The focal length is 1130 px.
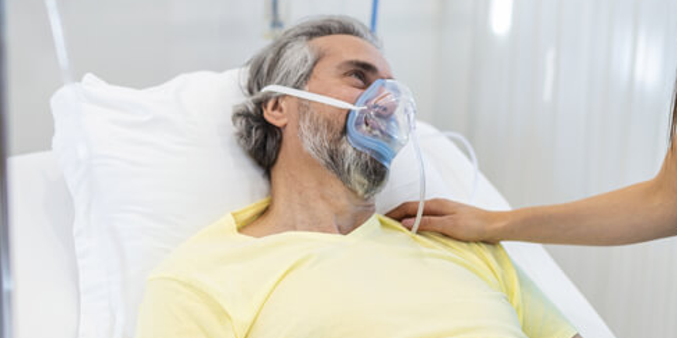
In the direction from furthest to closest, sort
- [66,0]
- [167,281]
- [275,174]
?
[66,0] > [275,174] > [167,281]

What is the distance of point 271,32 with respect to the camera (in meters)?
2.62

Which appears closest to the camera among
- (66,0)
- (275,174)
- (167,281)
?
(167,281)

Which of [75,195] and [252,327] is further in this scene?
[75,195]

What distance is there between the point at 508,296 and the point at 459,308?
0.16m

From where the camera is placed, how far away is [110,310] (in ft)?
5.44

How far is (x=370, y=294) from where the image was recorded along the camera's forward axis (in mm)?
1460

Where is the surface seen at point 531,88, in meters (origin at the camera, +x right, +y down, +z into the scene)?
(0.43, -0.18, 2.49)

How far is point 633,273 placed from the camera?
2291mm

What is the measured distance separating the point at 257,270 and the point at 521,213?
0.38m

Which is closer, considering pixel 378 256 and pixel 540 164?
pixel 378 256

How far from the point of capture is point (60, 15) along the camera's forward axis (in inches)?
96.6

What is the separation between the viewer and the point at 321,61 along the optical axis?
1714 mm

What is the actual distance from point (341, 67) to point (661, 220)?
0.53 meters

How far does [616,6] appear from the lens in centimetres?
217

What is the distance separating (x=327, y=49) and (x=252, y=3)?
95cm

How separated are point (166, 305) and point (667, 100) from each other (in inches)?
42.4

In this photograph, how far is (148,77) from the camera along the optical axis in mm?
2618

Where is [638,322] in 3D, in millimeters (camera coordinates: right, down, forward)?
(619, 317, 2297)

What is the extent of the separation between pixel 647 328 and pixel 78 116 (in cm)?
123

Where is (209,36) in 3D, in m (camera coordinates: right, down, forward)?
(-0.29, -0.30, 2.63)

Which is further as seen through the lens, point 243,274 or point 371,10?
point 371,10

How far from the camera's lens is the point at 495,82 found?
2.63m
